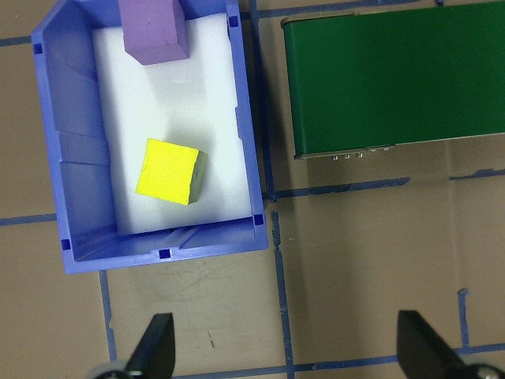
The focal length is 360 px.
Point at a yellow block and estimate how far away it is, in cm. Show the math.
Position in the image: (170, 170)
Edge pixels: (164, 200), (177, 144)
Span in the image = sqrt((177 - 164)**2 + (200 - 144)**2) = 57 px
Actual span ~ 6.2 cm
Distance = focal length * actual span / span in the image = 360 * 6.2 / 57 = 39.2 cm
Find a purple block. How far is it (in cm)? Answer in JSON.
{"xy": [151, 32], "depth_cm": 39.7}
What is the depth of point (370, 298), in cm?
49.2
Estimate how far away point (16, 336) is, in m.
0.507
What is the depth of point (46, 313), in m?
0.504
